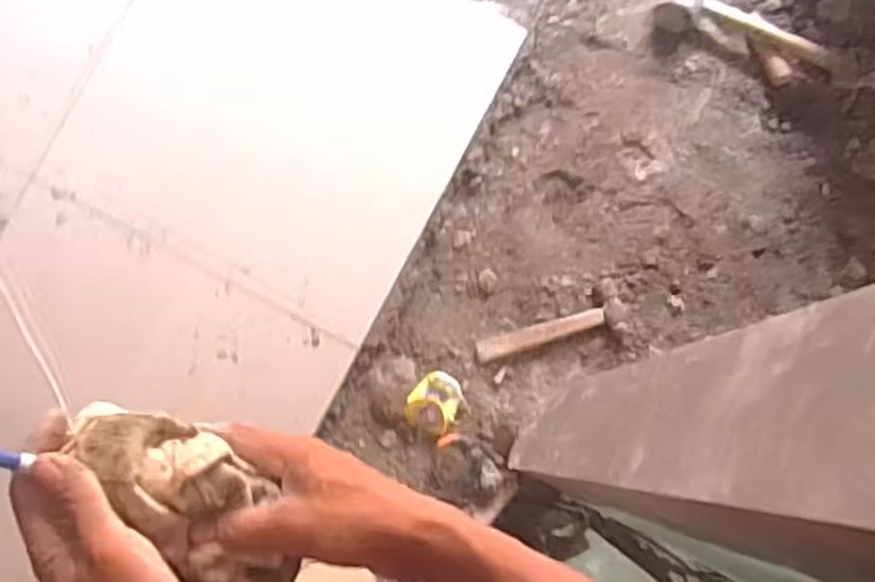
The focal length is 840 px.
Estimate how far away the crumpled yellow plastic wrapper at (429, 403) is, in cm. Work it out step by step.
Edges: (451, 375), (420, 431)
Actual span ≈ 10.4 cm
Span in pixels = √((451 − 420)² + (431 − 375)²) = 64 px
Depth = focal length × actual span ÷ span in pixels = 840 × 10.4 ÷ 64 = 136.5 cm
